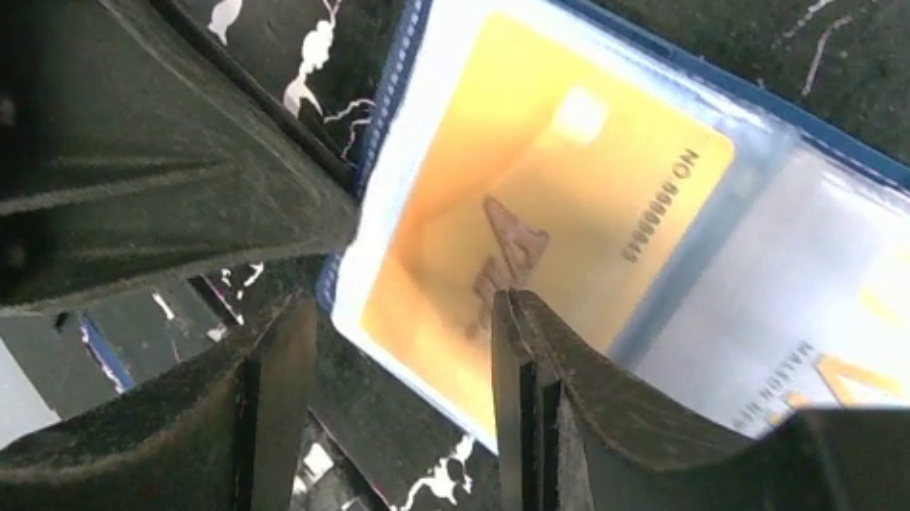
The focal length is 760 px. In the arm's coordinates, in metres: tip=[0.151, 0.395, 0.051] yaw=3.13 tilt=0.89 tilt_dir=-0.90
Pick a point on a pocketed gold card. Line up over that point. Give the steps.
Pocketed gold card: pixel (563, 181)
Spot straight below the gripper: (466, 273)
Gap right in the picture ≈ 0.023 m
Gap up in the picture ≈ 0.023 m
Picture right, in the arm's axes = (cos(yaw), sin(yaw)) = (cos(3.13), sin(3.13)) = (-1.000, 0.012)
Picture up, in the arm's axes = (-sin(yaw), cos(yaw)) = (-0.012, -1.000)
Move = gap right * picture right + gap up * picture up = 0.023 * (-1.000, 0.012) + 0.023 * (-0.012, -1.000) = (-0.023, -0.023) m
New position = tip + move = (0.151, 0.395) + (-0.023, -0.023) = (0.128, 0.372) m
Distance to move = sqrt((-0.023)^2 + (-0.023)^2) = 0.033 m
Lined up before the move (within 0.02 m)? 0.033 >= 0.02, so no
